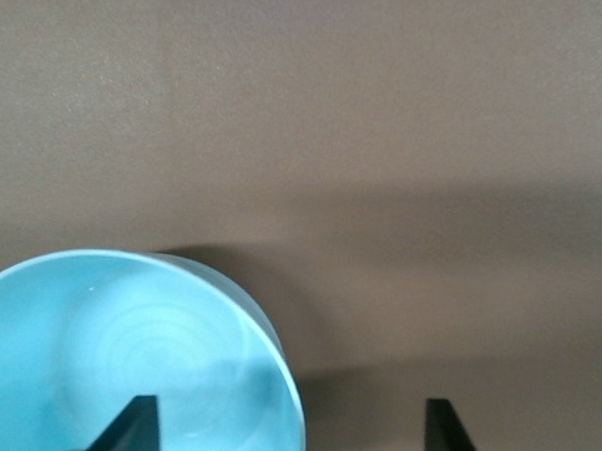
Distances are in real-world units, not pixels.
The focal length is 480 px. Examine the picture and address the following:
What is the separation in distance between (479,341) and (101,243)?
14.8 cm

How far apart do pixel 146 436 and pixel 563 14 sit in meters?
0.191

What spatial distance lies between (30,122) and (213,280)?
94 millimetres

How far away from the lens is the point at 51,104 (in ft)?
0.594

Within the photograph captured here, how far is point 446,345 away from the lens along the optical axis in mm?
179

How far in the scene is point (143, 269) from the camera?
0.184m

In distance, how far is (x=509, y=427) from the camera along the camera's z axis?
181 millimetres

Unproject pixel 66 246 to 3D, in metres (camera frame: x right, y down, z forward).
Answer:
(-0.089, 0.008, 0.188)

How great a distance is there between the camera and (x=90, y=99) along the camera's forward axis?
0.180m

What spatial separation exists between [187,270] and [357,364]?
0.255 feet

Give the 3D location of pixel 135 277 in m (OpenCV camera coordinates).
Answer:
(-0.062, 0.020, 0.185)

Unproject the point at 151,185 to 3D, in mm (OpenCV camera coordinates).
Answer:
(-55, -15, 182)

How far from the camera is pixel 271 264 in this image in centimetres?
18.2

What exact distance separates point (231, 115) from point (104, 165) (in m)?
0.051

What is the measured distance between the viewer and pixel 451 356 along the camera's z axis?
0.590ft

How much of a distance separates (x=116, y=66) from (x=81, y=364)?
0.114 m

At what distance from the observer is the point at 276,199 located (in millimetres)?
178

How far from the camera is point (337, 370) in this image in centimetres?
18.5
